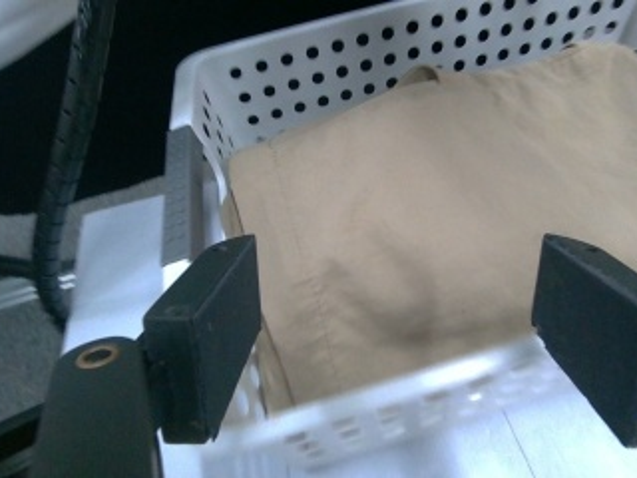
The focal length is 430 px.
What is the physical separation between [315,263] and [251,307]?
108 mm

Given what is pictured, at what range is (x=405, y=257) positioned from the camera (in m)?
0.201

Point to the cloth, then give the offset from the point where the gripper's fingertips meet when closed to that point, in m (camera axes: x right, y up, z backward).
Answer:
(492,180), offset (0.070, 0.036, -0.103)

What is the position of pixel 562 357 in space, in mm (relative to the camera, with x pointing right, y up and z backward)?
(54, -26, -91)

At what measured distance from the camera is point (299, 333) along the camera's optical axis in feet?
0.633

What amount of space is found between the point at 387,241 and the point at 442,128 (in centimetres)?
8.0

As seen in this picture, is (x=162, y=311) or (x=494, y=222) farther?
(x=494, y=222)

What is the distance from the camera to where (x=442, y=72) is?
0.258 m

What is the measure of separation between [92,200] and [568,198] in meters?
1.427

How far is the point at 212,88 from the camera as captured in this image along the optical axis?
256 mm

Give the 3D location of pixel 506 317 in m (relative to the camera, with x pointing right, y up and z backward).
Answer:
(0.079, -0.033, -0.176)

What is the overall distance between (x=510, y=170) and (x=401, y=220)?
0.210 ft

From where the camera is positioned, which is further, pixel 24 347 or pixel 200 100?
pixel 24 347

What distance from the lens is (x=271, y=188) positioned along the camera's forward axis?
0.242 m

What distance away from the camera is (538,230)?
0.194m

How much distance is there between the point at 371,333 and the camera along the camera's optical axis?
18.8 centimetres

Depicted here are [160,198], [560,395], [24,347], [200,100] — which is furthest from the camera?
[24,347]

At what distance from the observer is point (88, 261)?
27.1 centimetres
